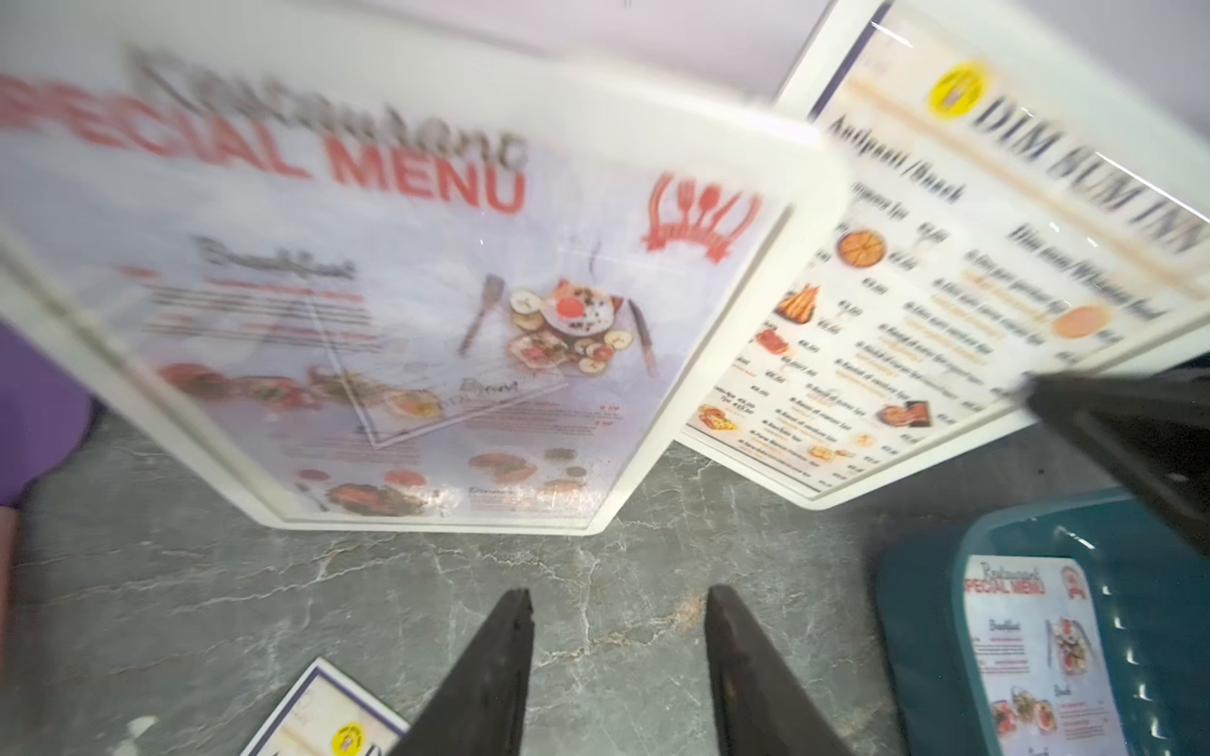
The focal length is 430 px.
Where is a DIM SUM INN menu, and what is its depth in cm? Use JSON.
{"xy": [1006, 258], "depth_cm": 15.5}
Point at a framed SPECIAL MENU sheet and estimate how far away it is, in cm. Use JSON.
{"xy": [409, 263], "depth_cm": 8.7}
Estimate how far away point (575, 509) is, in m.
0.210
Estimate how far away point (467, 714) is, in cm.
6.1
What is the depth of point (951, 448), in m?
0.215
